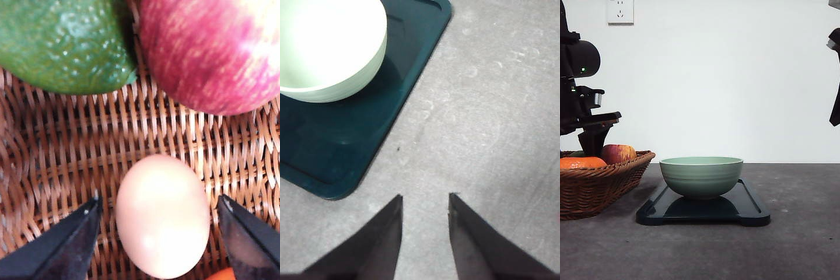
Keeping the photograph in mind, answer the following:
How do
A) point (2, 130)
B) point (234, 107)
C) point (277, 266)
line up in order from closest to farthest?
point (277, 266)
point (234, 107)
point (2, 130)

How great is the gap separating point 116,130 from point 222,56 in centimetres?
7.8

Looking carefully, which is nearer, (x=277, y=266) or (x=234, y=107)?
(x=277, y=266)

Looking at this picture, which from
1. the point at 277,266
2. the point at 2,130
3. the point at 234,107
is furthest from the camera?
the point at 2,130

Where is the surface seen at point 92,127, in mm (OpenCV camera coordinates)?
(-24, -7, 141)

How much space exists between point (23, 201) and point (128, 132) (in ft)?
0.20

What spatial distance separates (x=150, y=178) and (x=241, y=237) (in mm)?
42

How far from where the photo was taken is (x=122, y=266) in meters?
0.15

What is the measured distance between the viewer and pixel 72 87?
106mm

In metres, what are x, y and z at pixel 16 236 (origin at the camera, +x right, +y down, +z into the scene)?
(-0.059, 0.046, 0.133)

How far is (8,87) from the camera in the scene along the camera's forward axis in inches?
5.37

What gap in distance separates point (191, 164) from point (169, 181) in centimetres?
3.8

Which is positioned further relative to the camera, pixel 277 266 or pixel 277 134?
pixel 277 134

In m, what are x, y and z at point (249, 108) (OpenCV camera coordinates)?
(0.041, -0.012, 0.097)

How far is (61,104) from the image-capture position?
140 millimetres

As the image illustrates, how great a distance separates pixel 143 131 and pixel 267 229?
77 millimetres

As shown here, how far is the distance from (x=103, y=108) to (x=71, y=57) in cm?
4.7

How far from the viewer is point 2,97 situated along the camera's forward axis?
5.21 inches

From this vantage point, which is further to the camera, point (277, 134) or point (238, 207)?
point (277, 134)

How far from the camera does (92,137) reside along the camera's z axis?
5.67 inches

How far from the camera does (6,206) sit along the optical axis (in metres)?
0.13

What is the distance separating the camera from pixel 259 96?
0.09m

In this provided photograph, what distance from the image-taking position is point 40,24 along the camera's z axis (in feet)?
0.29
